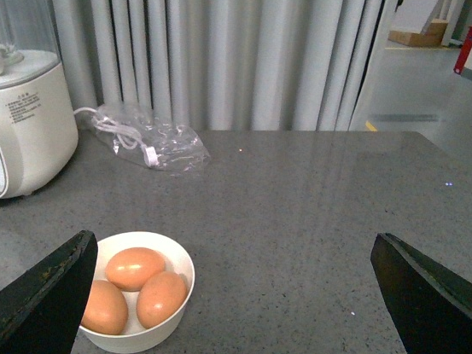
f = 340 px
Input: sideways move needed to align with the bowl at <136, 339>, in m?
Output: Left: 0.059 m
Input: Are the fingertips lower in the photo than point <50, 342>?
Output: No
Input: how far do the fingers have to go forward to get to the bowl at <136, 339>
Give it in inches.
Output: Approx. 3.4 in
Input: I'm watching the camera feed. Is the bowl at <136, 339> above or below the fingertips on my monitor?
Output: Below
